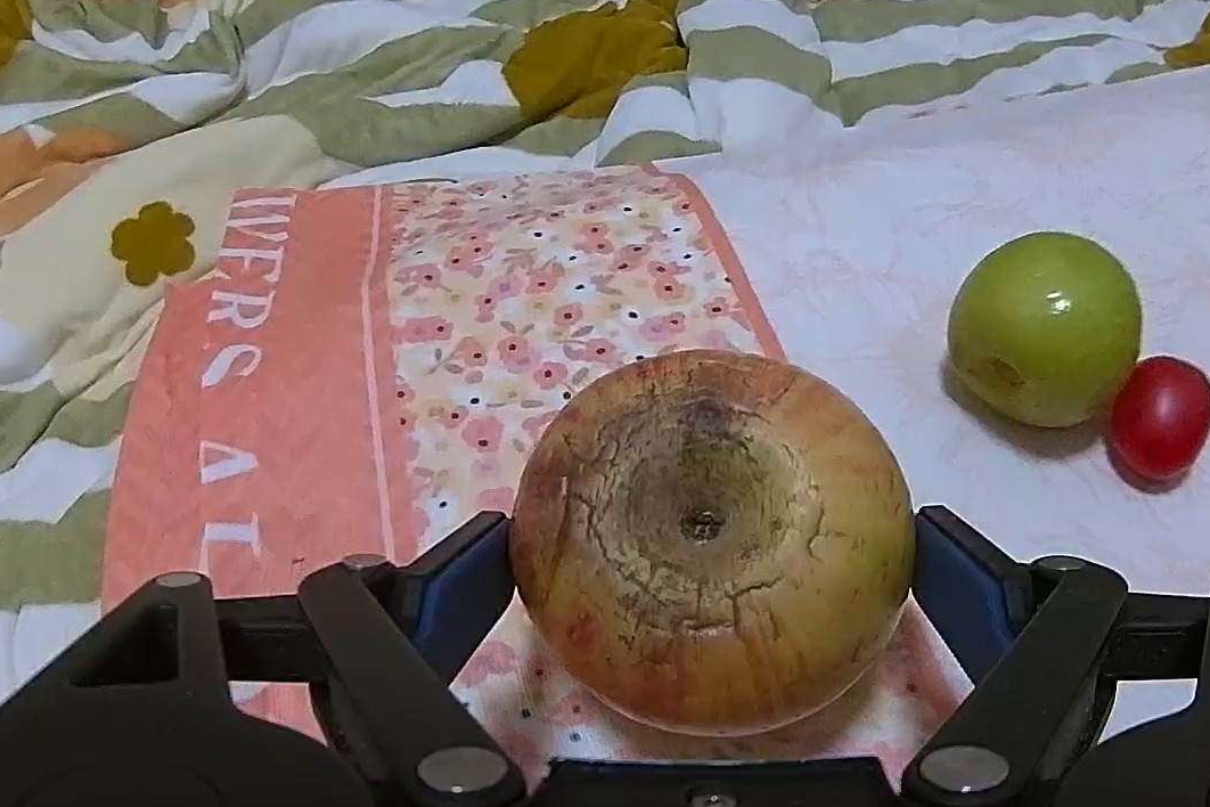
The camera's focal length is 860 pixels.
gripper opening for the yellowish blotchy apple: 7 cm
